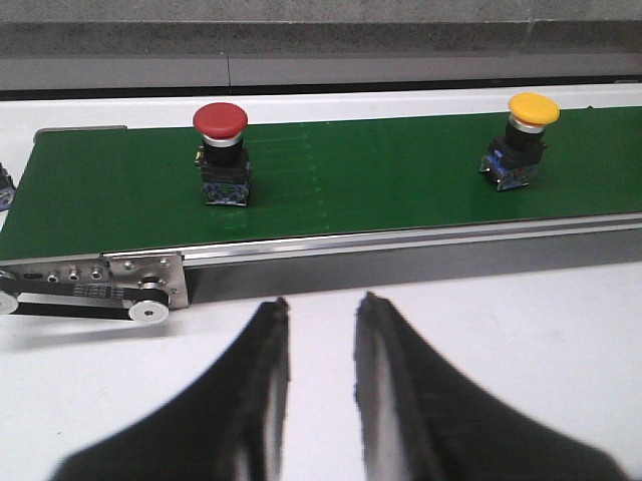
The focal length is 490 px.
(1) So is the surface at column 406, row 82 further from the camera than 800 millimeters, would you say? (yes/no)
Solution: No
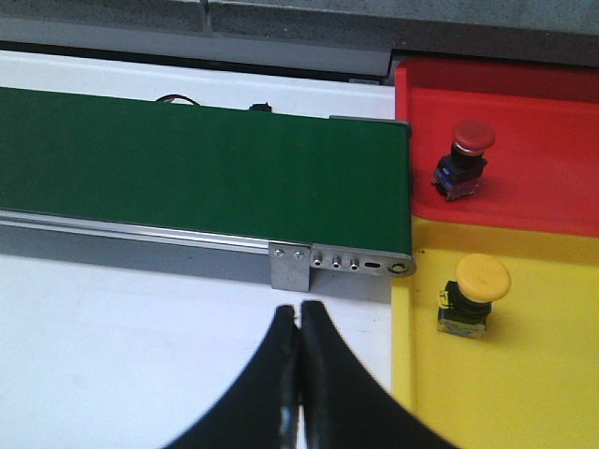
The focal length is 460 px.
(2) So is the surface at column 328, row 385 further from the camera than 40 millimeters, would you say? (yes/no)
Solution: Yes
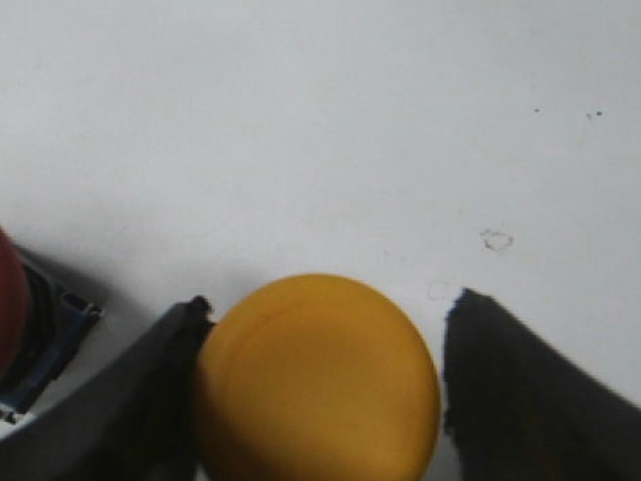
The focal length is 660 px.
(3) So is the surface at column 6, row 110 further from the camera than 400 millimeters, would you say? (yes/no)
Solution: No
